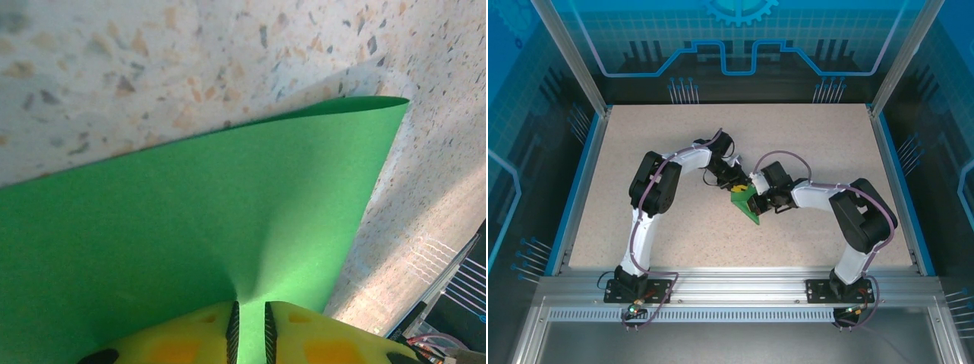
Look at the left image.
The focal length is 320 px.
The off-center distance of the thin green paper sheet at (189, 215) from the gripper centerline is 12 millimetres to the left.
